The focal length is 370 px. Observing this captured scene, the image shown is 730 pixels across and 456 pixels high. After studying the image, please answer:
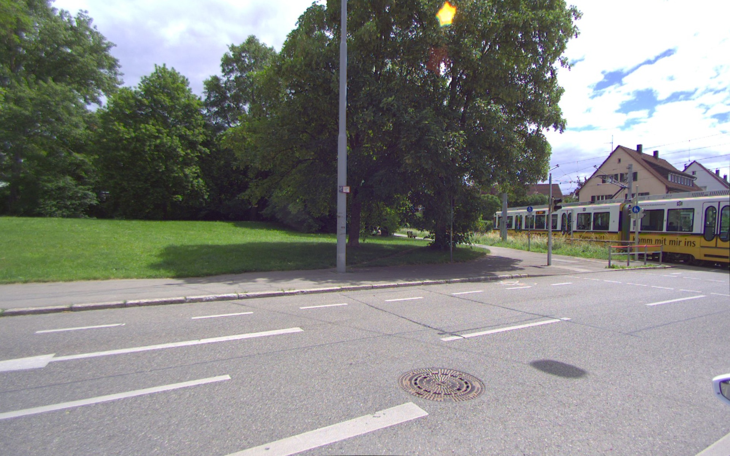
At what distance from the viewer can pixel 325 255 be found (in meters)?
15.3

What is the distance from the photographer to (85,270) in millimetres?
10021

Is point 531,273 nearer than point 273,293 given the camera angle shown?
No

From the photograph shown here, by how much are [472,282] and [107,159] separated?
34760 mm

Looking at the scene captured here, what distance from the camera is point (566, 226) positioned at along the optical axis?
28614mm

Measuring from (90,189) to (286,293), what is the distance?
1570 inches

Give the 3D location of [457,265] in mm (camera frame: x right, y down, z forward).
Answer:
(3398, 1276, 14133)

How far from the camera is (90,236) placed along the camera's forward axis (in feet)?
58.5

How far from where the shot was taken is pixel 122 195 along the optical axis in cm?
3385

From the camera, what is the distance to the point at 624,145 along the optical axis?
2037 inches

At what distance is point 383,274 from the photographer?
11.5 meters

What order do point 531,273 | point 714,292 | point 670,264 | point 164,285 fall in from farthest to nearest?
point 670,264, point 531,273, point 714,292, point 164,285

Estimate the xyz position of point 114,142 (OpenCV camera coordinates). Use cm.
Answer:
(-2165, -723, 3199)

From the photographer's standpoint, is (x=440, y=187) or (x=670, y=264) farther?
(x=670, y=264)

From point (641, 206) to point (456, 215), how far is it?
38.6ft

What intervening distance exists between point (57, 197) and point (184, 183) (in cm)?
1284

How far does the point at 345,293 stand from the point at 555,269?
32.3 feet

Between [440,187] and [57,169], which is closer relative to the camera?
[440,187]

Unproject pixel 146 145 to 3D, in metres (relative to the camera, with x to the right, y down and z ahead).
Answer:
(-19.08, -7.10, 32.34)

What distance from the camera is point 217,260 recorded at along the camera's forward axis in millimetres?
12970

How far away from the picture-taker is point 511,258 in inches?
692

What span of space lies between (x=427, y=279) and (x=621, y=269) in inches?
378

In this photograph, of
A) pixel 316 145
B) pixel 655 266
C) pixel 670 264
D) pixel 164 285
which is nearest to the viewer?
pixel 164 285
